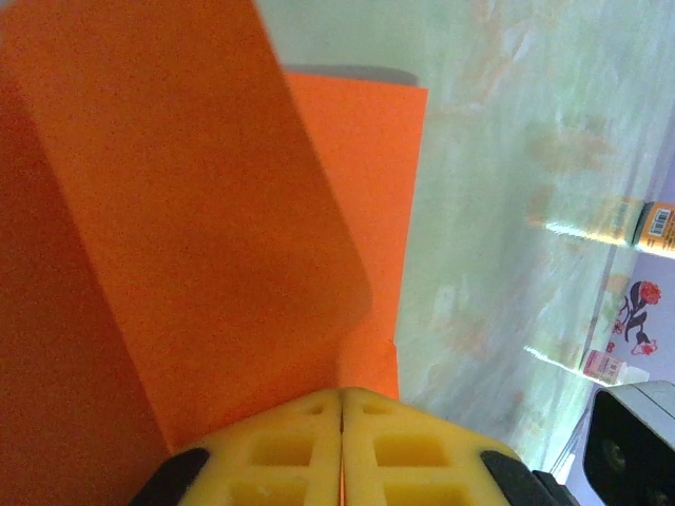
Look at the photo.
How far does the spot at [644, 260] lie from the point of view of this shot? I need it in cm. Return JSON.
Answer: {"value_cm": 54.7}
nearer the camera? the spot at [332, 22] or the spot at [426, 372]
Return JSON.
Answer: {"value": "spot at [332, 22]"}
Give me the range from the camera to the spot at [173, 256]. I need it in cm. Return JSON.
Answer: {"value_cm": 5.6}
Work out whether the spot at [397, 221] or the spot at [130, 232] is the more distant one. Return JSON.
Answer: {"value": "spot at [397, 221]"}
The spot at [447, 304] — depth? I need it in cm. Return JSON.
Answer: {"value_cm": 12.8}
